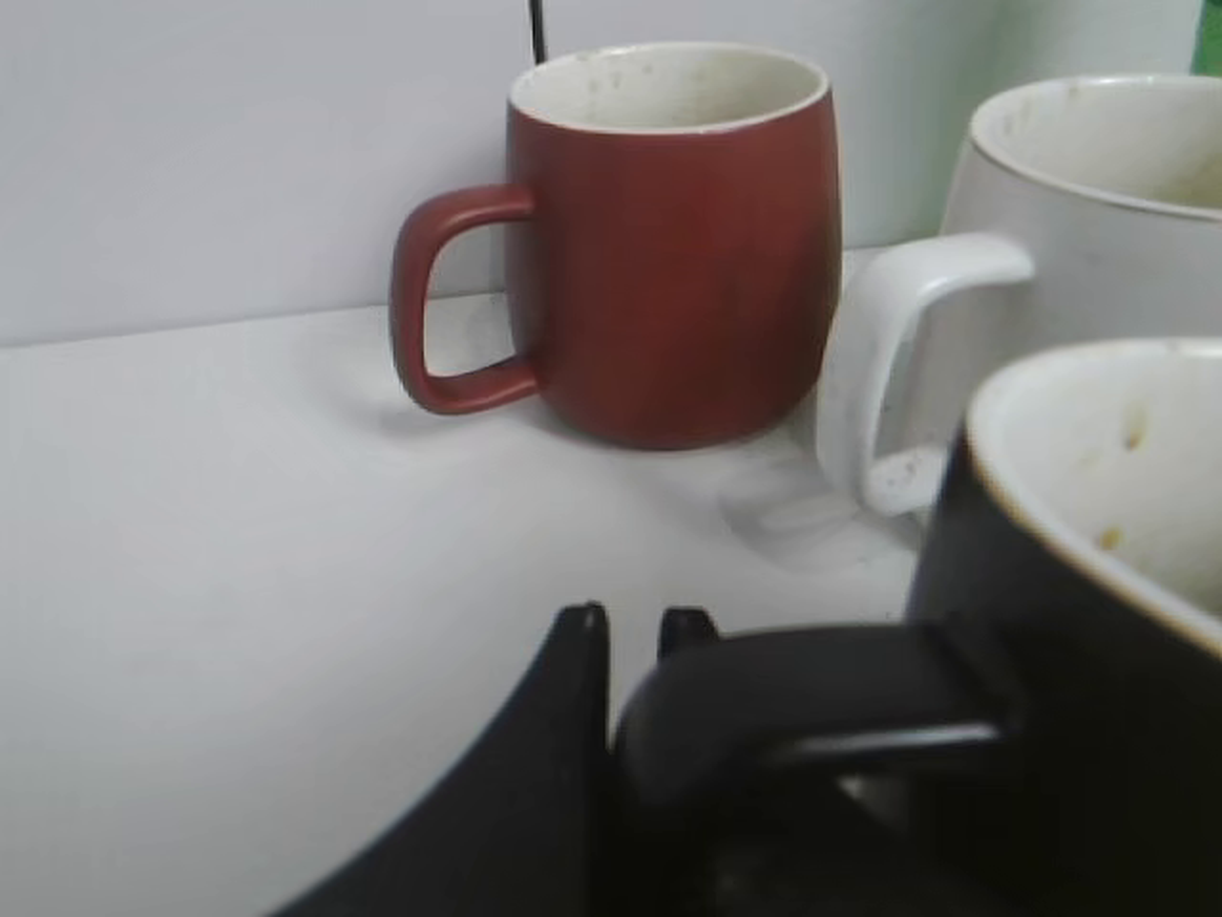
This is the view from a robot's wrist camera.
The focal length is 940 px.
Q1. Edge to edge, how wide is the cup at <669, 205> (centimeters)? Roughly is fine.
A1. 11 centimeters.

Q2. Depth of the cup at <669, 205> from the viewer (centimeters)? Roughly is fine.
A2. 20 centimeters.

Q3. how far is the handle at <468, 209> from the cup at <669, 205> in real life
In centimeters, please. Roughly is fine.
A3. 5 centimeters.

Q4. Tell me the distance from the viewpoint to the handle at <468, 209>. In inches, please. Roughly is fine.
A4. 8 inches.

